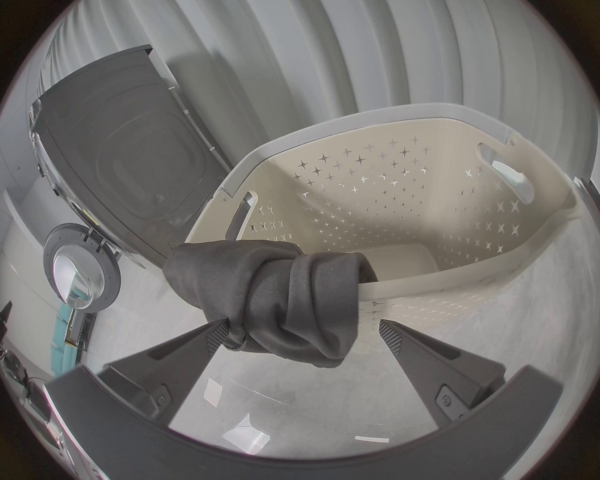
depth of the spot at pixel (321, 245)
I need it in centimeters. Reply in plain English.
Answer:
The z-distance from the camera to the spot at pixel (321, 245) is 44.7 cm.
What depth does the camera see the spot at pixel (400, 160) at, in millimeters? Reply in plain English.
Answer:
From the viewpoint of this photo, the spot at pixel (400, 160) is 239 mm away.
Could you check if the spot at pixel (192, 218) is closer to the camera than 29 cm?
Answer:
No
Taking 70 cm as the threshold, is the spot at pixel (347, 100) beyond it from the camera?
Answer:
No
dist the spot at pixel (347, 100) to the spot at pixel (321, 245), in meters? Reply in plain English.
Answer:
The real-world distance between the spot at pixel (347, 100) and the spot at pixel (321, 245) is approximately 0.476 m.
